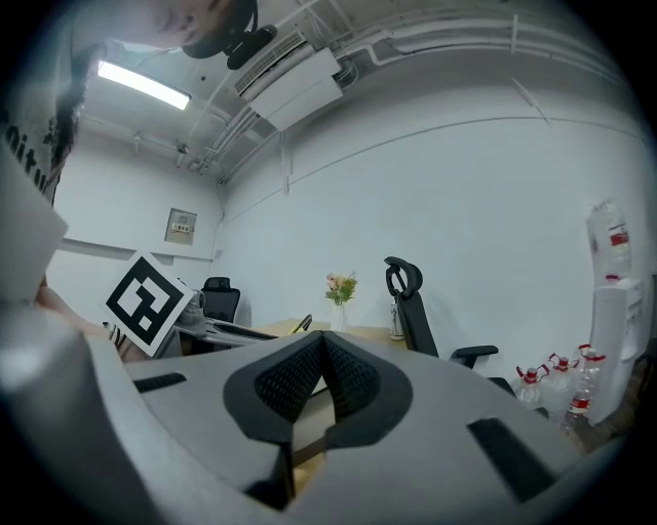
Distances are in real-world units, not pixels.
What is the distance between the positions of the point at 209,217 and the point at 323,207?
2.38 metres

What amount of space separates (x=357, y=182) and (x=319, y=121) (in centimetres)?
119.9

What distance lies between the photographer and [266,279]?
161.9cm

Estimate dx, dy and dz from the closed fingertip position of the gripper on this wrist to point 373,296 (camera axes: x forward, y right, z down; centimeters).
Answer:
(89.5, 32.5, 21.2)

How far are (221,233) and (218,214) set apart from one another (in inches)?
16.08

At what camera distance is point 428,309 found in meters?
0.80

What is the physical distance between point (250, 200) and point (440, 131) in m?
2.29

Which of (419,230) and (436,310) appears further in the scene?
(419,230)

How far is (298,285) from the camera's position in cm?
136.7

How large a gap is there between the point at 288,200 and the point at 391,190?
1.04 m

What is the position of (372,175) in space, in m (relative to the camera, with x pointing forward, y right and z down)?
(1.105, 0.361, -0.639)

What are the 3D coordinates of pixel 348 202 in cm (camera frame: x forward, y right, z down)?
(119.1, 18.1, -44.0)

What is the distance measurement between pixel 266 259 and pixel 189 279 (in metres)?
1.60

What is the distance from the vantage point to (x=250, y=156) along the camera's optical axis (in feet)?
7.01

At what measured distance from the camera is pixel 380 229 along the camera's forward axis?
103.2 centimetres

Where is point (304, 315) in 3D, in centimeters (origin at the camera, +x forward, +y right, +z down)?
(129.2, -18.6, 50.2)

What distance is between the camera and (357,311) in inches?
41.16

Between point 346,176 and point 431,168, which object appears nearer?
point 431,168

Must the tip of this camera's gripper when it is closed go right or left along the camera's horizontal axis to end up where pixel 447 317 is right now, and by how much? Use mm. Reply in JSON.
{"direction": "right", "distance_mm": 707}

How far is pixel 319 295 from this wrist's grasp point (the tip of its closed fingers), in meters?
1.16

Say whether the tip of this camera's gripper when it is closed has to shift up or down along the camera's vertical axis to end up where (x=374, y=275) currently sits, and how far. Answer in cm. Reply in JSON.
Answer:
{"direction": "down", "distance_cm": 6.7}

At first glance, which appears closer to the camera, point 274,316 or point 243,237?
point 274,316

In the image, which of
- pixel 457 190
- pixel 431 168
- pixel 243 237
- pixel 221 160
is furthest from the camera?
pixel 221 160

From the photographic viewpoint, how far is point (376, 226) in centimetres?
104.9

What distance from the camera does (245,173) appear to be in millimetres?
2273

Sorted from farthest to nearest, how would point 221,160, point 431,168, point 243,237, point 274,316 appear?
point 221,160
point 243,237
point 274,316
point 431,168

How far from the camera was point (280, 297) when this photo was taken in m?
1.47
